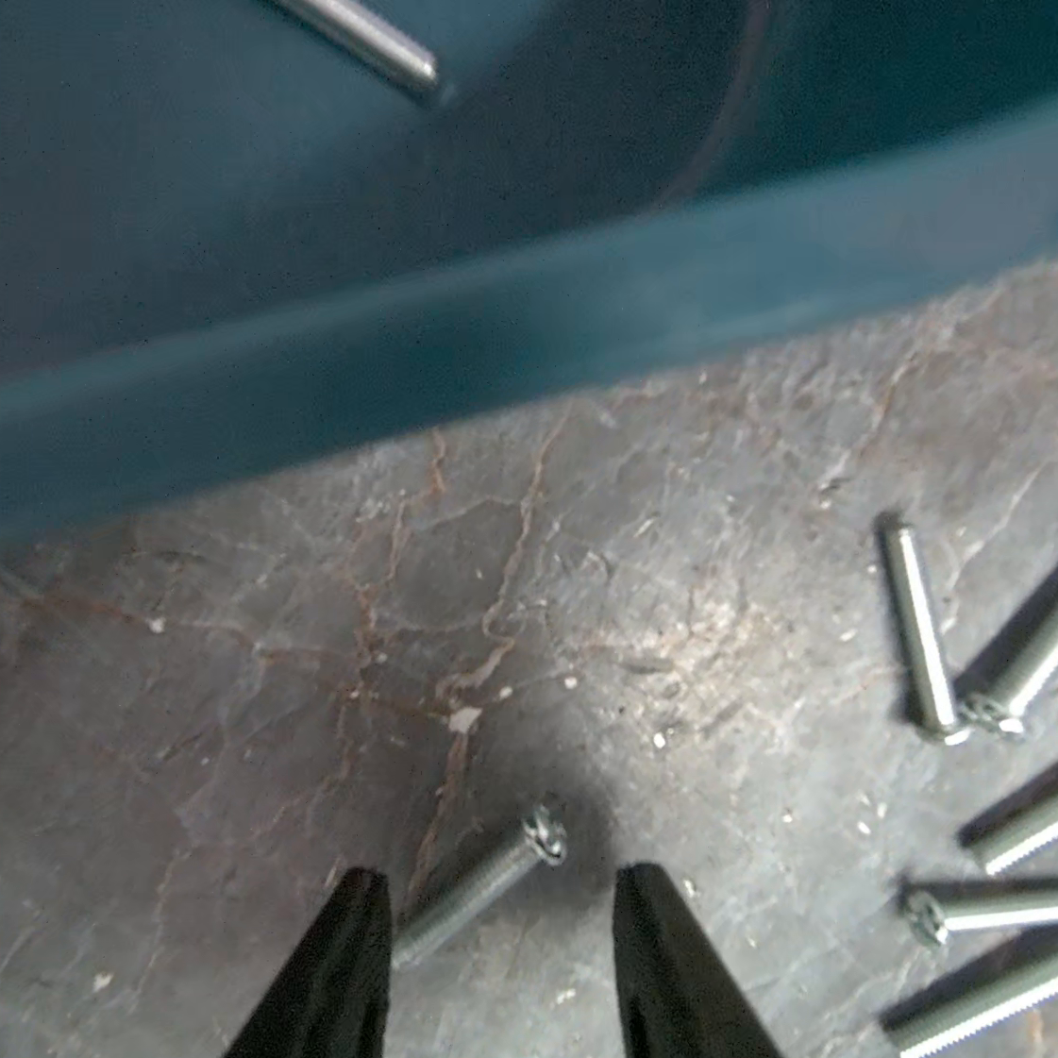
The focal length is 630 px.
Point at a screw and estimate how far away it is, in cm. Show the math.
Location: (530, 847)
Endpoints: (399, 968), (559, 823)
Span in pixels = √((559 - 399)² + (968 - 823)²) = 216 px
True span ≈ 3.5 cm
Depth = focal length · true span / span in pixels = 630 · 3.5 / 216 = 10.2 cm
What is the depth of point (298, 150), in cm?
8.0
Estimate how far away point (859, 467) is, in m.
0.10
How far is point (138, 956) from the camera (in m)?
0.10
